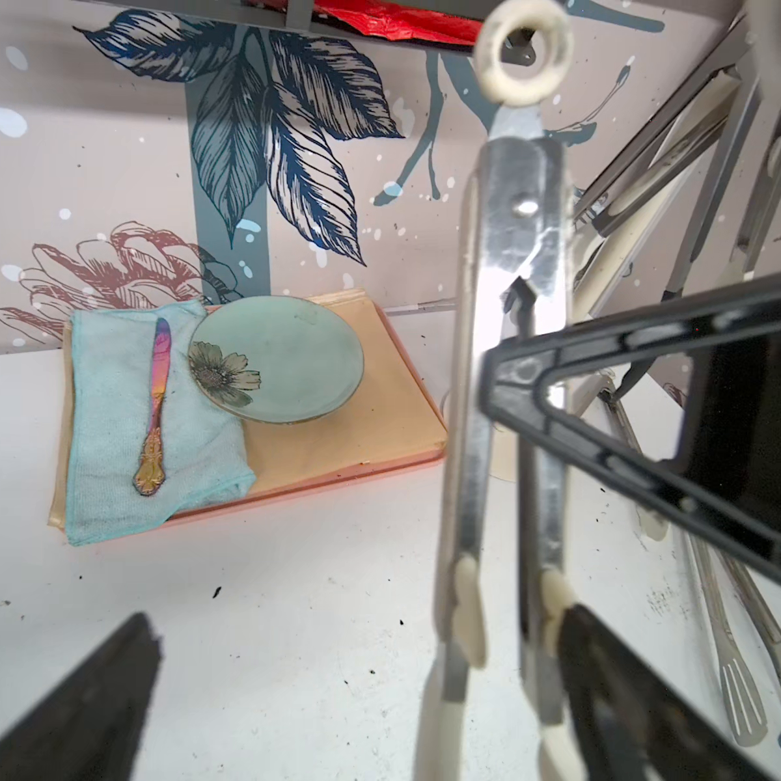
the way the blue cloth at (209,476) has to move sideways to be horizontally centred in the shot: right.
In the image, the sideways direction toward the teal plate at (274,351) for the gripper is left.
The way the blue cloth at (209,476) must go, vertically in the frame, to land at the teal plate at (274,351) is up.
